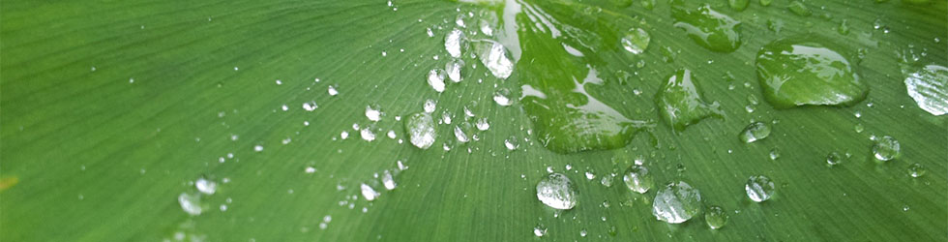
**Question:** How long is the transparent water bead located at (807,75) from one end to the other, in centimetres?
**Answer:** 1.5 cm

